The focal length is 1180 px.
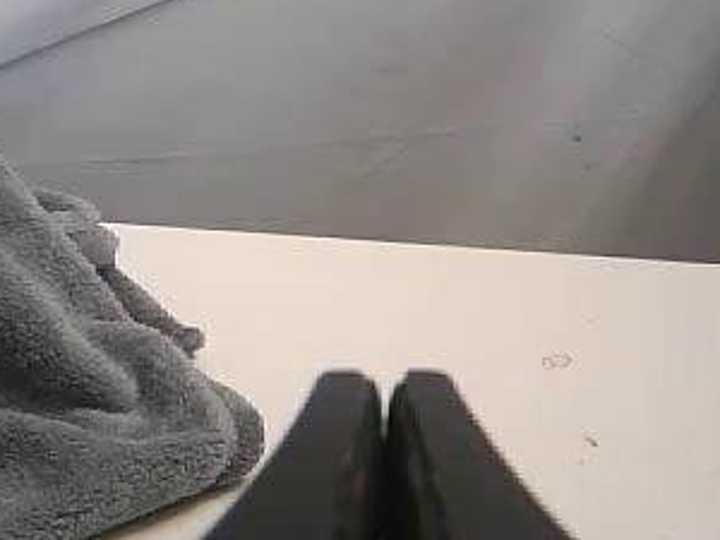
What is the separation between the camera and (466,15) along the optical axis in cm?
120.2

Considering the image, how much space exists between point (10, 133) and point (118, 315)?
78.3cm

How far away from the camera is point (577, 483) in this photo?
50.5 cm

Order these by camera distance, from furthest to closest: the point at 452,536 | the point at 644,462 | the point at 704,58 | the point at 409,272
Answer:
the point at 704,58 → the point at 409,272 → the point at 644,462 → the point at 452,536

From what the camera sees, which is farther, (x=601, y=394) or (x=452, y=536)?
(x=601, y=394)

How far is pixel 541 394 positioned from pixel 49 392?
0.739 ft

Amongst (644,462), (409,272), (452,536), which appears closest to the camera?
(452,536)

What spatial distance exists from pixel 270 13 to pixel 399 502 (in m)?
1.149

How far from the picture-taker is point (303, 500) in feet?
0.294

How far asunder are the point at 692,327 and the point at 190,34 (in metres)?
0.738

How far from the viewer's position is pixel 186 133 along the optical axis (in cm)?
125.7

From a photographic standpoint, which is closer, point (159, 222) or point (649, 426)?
point (649, 426)

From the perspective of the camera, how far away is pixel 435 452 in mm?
98

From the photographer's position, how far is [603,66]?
1219 mm

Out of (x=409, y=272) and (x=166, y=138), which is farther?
(x=166, y=138)

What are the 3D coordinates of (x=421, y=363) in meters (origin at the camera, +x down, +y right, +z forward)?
(0.046, 0.030, 0.589)

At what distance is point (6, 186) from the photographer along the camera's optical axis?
52.0cm

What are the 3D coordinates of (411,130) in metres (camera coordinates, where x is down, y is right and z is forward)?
(-0.148, 0.055, 1.248)

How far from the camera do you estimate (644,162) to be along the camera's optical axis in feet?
4.123

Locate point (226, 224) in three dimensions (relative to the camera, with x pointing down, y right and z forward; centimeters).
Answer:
(-5.0, -14.6, 129.2)

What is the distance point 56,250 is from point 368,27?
73.6 centimetres

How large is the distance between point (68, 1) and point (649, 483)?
0.899m

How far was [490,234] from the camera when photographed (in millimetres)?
1290
